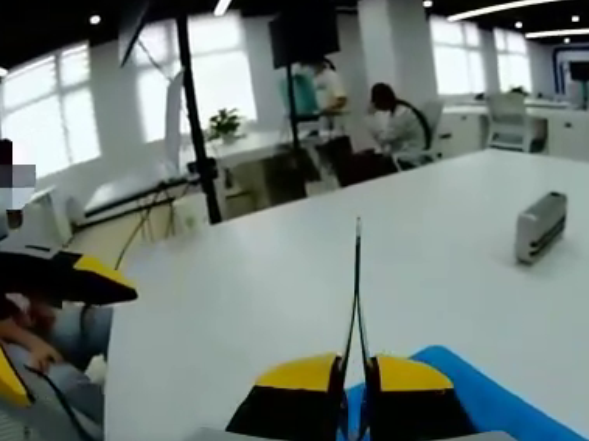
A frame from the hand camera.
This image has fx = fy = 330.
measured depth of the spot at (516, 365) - 20.9 centimeters
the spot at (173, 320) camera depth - 38.2 centimeters
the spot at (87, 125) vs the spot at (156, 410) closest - The spot at (156, 410)
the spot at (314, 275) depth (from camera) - 43.4 centimeters
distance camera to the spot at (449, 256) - 40.4 centimeters
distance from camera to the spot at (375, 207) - 64.1 centimeters
